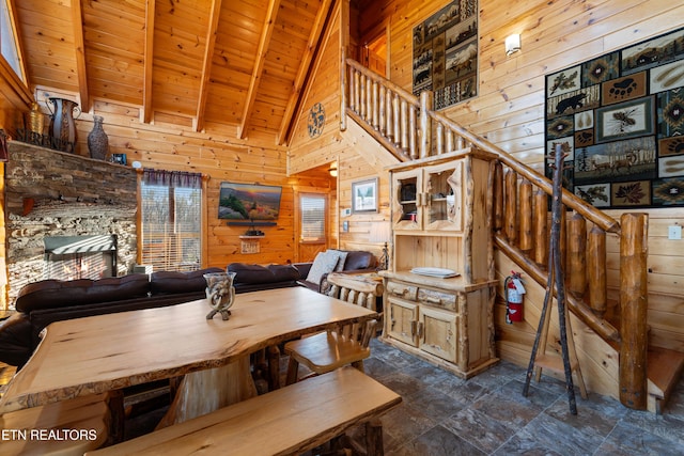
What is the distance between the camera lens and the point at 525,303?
2576 mm

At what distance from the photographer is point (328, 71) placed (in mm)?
5594

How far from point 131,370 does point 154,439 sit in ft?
0.91

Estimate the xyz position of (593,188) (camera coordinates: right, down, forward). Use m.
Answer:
(2.44, -0.38, 2.87)

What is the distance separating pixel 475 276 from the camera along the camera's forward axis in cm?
262

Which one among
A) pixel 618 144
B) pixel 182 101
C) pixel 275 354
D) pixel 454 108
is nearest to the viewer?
pixel 275 354

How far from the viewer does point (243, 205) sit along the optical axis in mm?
6266

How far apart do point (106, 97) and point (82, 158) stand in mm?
1357

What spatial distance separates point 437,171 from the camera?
2.78 metres

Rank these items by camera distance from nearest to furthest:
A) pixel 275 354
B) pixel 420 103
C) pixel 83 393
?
pixel 83 393 → pixel 275 354 → pixel 420 103

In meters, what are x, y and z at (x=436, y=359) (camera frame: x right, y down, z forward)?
(0.84, 1.17, 2.64)

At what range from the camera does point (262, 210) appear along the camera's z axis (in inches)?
256

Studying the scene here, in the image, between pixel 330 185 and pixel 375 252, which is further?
pixel 330 185

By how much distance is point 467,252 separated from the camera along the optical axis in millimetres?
2562

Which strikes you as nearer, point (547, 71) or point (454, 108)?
point (547, 71)

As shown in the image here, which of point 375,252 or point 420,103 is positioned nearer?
point 420,103

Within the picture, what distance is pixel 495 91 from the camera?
3623mm

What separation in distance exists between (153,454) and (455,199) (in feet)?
8.33

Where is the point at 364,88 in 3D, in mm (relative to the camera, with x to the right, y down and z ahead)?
(356, -2168, 4590)

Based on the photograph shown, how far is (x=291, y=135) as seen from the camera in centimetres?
686

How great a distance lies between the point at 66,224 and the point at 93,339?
4080 mm

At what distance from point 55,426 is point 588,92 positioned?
443 centimetres

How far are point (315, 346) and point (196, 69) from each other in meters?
5.49
